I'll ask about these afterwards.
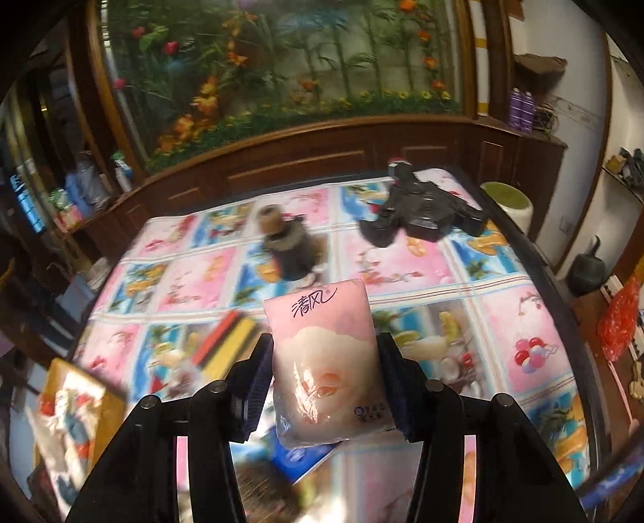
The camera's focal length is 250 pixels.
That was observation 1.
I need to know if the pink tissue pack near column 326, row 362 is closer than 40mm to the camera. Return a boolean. false
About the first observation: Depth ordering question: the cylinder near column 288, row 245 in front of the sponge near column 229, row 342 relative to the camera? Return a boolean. false
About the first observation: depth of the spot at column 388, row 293 about 270mm
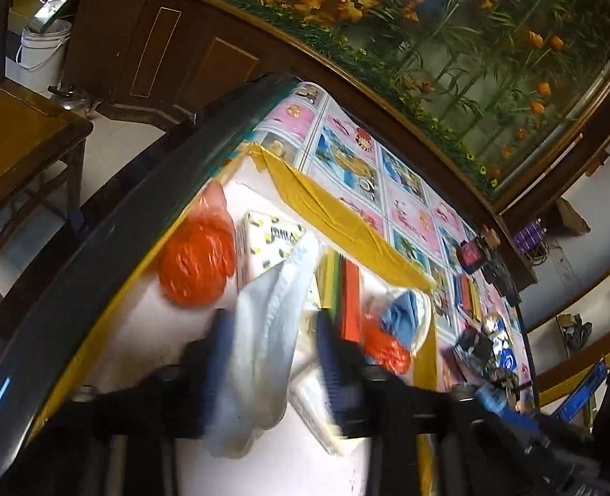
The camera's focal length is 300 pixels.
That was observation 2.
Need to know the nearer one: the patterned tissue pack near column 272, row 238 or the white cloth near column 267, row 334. the white cloth
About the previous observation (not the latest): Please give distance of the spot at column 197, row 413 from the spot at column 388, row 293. about 239mm
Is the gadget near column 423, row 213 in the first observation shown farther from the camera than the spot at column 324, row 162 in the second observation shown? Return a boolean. false
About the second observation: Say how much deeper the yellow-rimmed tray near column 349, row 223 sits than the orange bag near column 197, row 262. about 126mm
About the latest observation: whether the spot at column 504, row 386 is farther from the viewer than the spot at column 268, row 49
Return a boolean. false
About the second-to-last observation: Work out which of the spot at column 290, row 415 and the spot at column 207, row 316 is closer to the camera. the spot at column 290, row 415
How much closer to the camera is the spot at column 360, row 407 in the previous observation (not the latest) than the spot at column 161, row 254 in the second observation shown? 38mm
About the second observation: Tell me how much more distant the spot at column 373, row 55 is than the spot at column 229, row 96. about 702mm
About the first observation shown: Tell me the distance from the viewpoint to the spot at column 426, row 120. about 881mm
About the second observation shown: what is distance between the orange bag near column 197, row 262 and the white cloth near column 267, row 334 about 55mm
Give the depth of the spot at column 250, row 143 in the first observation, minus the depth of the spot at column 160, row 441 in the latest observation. 921mm
